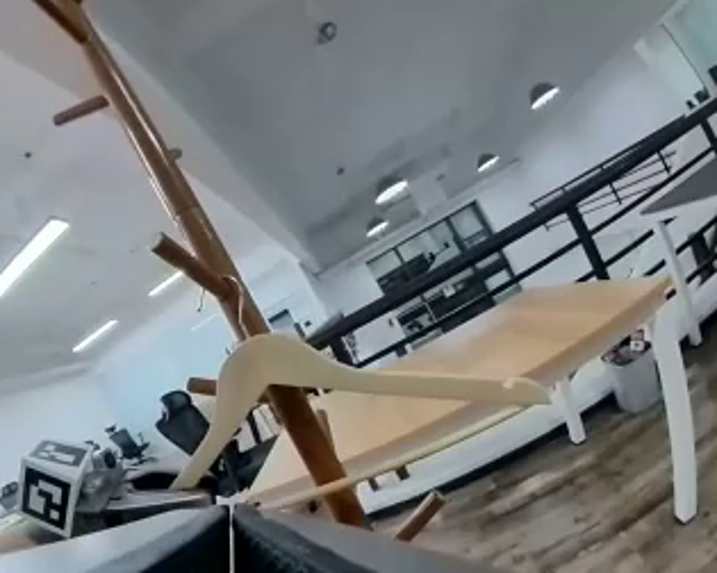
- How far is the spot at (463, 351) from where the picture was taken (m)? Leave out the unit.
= 1.24
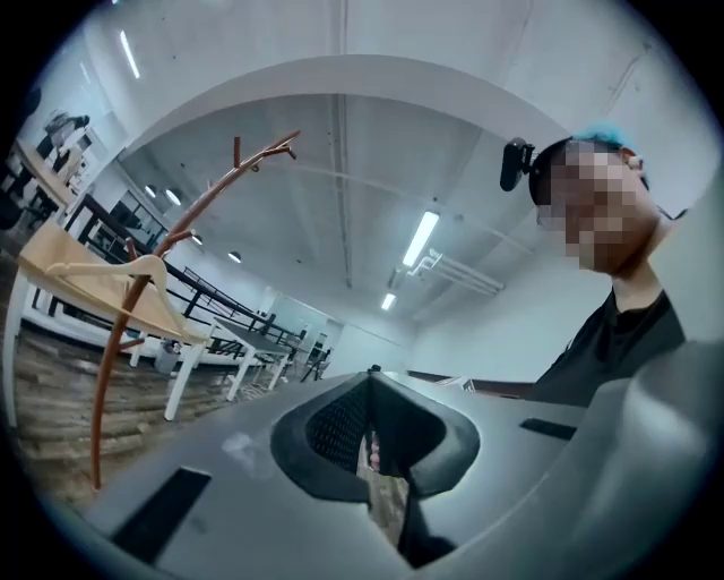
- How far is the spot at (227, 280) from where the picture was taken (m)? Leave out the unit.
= 5.55
